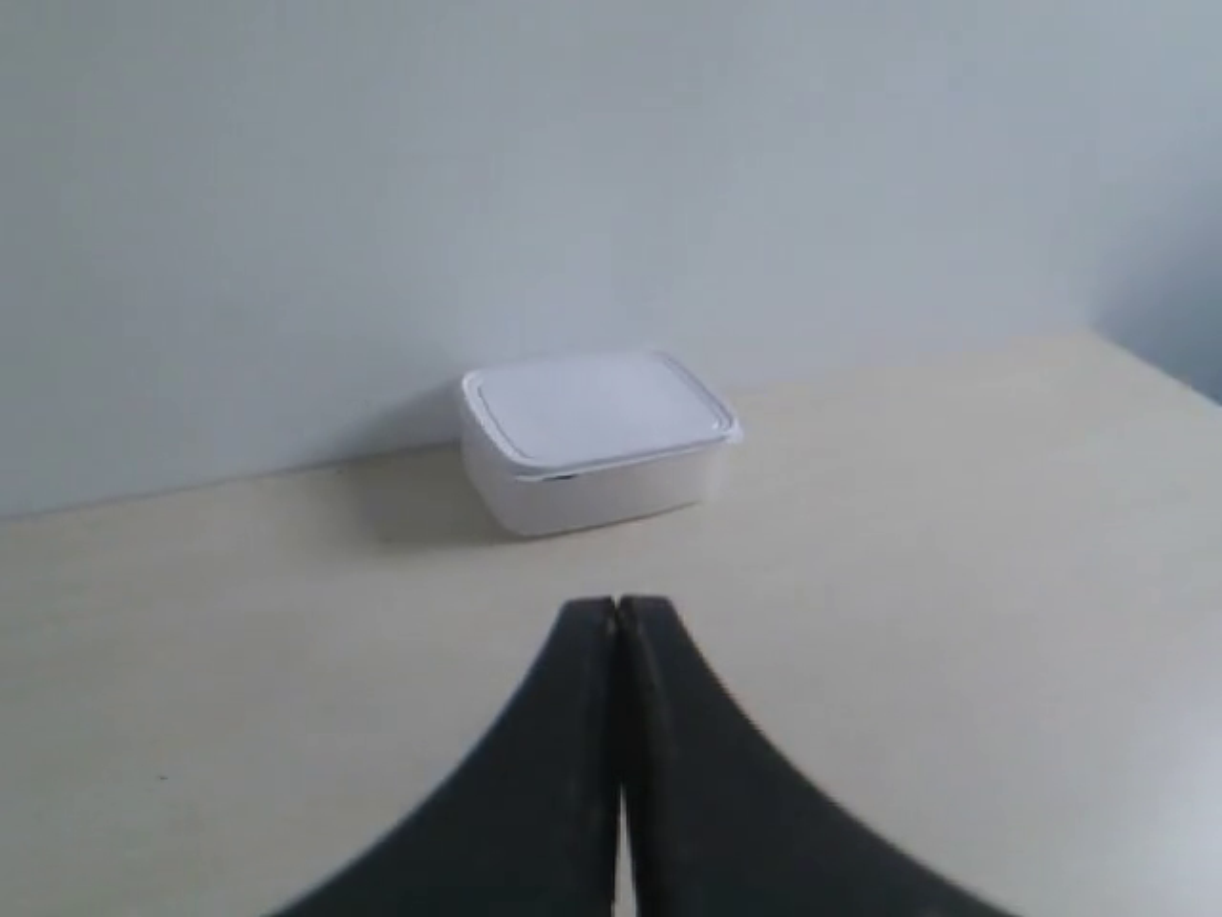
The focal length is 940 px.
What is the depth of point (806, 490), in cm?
73.3
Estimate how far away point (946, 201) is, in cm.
80.1
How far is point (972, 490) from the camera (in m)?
0.766
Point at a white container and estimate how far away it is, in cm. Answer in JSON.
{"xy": [592, 436], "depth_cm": 63.7}
